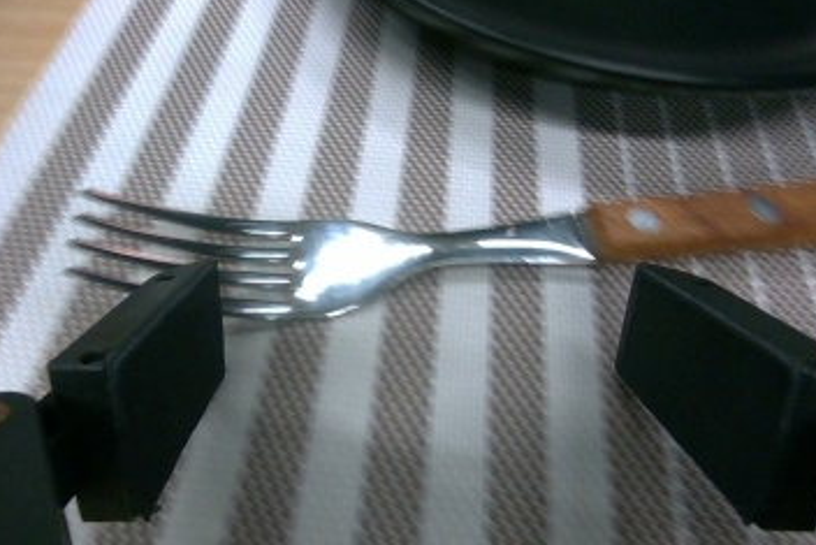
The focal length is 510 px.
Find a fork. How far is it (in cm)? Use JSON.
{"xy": [307, 270], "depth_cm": 11.3}
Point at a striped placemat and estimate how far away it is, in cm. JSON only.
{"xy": [430, 420], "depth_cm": 9.8}
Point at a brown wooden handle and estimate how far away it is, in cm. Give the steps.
Pixel: (798, 214)
Endpoints: (723, 192), (729, 250)
Size in pixels = √((729 − 723)² + (250 − 192)²) = 58 px
True size ≈ 1.3 cm
Depth = focal length × true size / size in pixels = 510 × 1.3 / 58 = 11.4 cm
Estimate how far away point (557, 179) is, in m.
0.127
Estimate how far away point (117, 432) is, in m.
0.062
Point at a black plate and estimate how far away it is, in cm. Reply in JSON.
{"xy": [694, 38], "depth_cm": 13.9}
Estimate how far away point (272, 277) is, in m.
0.112
